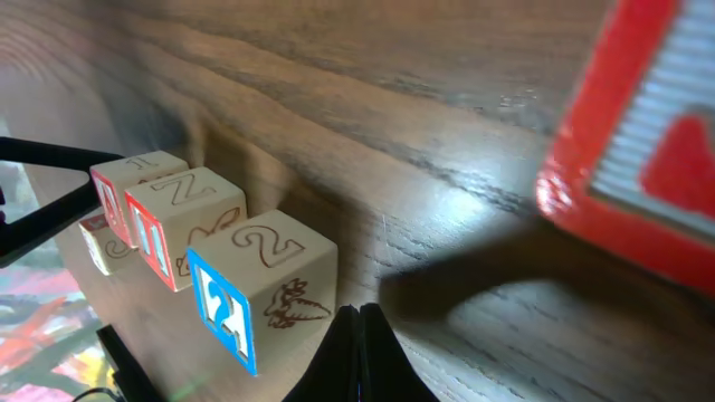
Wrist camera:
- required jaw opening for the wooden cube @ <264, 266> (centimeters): 4.3
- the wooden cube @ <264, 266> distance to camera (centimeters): 9.2
